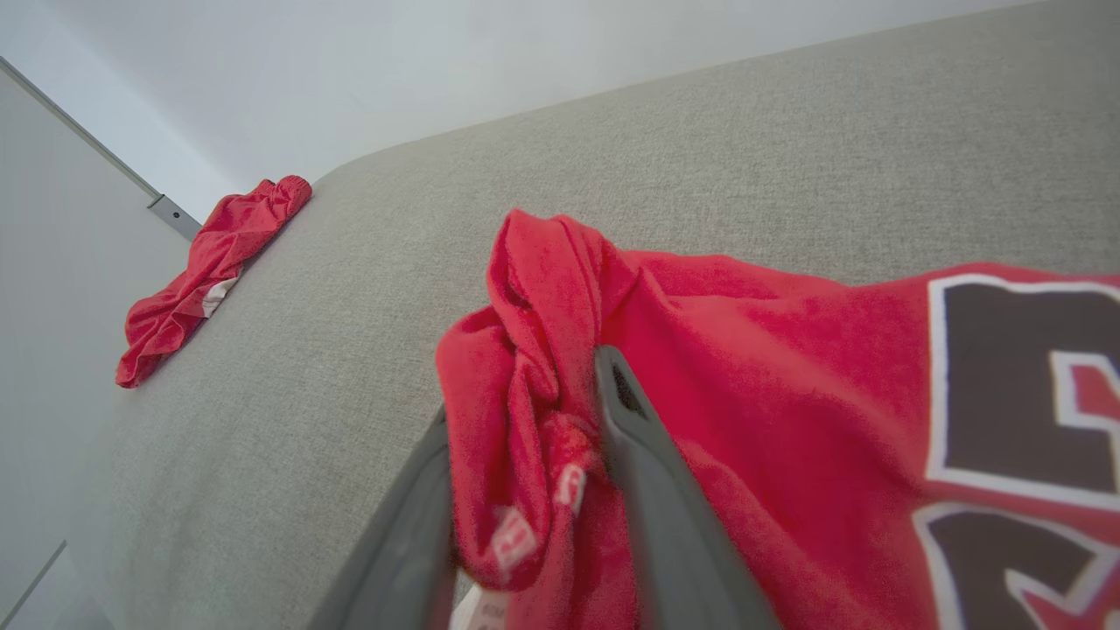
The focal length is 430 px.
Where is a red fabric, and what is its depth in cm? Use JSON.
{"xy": [172, 320], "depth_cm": 37.5}
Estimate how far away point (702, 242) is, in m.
0.182
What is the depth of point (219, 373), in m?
0.310
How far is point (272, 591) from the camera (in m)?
0.181
